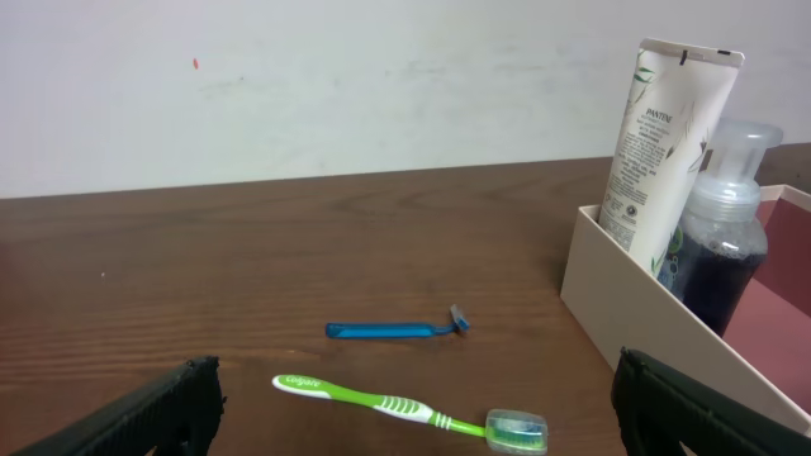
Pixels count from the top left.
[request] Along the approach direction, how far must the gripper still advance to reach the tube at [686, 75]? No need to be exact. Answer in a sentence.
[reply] The tube is 0.18 meters ahead.
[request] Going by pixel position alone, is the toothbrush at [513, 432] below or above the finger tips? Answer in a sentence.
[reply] The toothbrush at [513, 432] appears below the finger tips in the image.
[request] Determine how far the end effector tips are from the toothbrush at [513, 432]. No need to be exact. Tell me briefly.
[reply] Looks like 0.19 meters.
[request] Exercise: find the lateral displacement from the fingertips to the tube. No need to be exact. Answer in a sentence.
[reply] It comes to 0.16 meters to the right.
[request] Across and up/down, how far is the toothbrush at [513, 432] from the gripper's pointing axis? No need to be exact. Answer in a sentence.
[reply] It's 0.06 meters to the right and 0.15 meters down.
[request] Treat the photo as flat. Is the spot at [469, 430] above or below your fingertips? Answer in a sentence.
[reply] In the photo, the spot at [469, 430] is below the fingertips.
